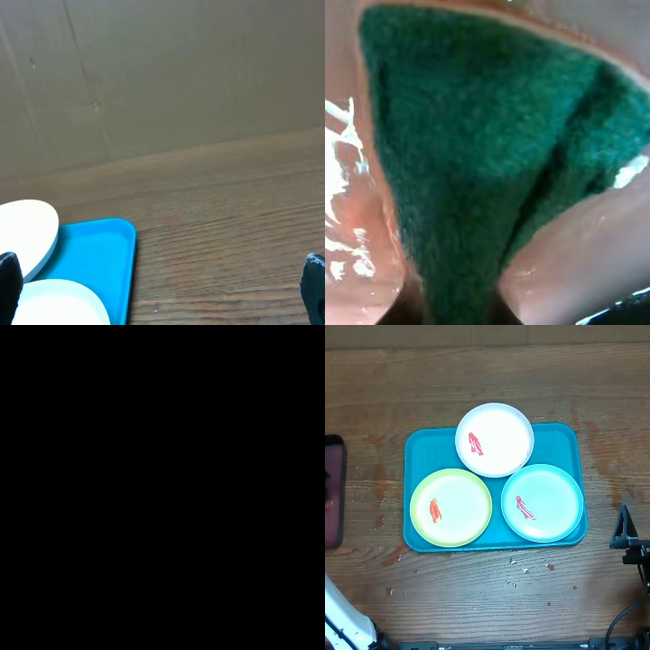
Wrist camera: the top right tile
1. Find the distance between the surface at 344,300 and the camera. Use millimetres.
Approximately 105 mm.
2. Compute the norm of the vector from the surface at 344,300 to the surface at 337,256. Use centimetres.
I'd say 2.4 cm.
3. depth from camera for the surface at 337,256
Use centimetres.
Around 9.3 cm.
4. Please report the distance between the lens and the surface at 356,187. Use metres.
About 0.081 m from the camera.
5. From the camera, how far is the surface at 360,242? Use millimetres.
About 90 mm from the camera.
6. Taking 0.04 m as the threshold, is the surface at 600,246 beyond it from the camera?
yes
